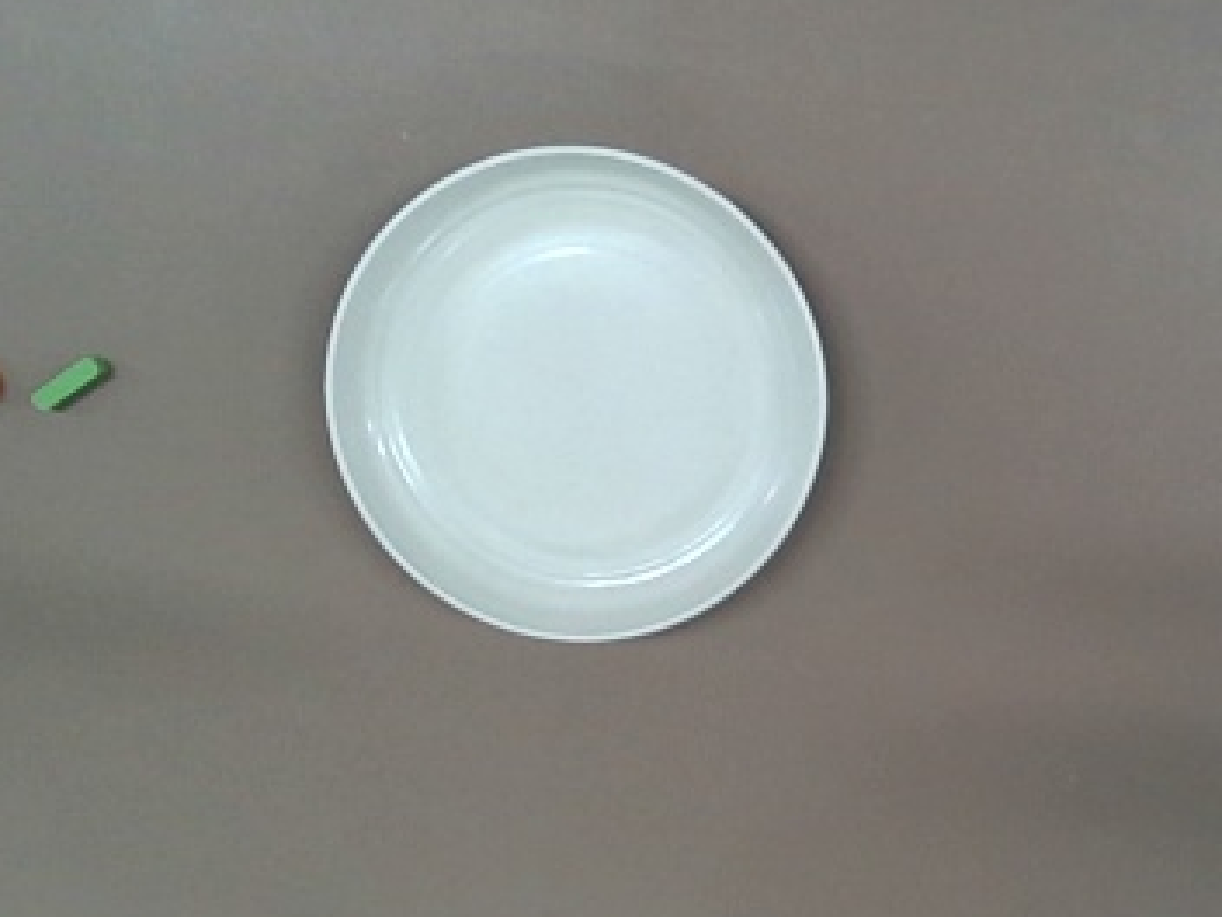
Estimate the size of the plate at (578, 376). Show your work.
Physical size ≈ 19.8 cm
Edge pixels: (328, 394), (824, 394)
Size in the image = 824 - 328 = 496 px
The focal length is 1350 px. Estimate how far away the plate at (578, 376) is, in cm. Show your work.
Distance from the camera = focal length × physical size / size in the image = 1350 × 19.8 / 496 = 53.9 cm
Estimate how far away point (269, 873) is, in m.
0.60
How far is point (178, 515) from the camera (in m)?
0.57
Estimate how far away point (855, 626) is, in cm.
58.0
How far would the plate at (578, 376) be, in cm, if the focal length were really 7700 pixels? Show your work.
Distance from the camera = focal length × physical size / size in the image = 7700 × 19.8 / 496 = 307.4 cm
